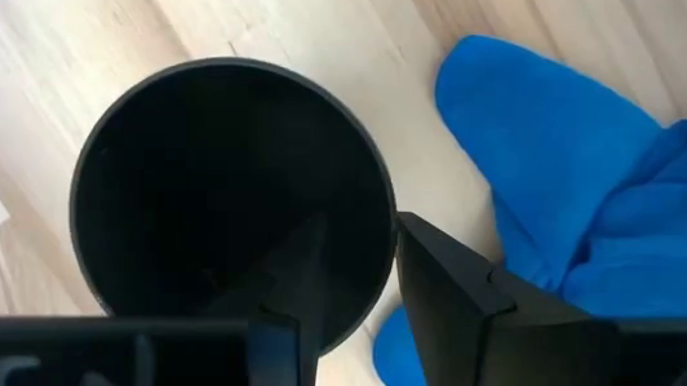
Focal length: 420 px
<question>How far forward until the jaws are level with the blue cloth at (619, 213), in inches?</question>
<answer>It's 3.4 inches.</answer>
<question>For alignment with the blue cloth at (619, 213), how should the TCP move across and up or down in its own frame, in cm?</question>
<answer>Move the gripper 13.3 centimeters right and 4.3 centimeters down.</answer>
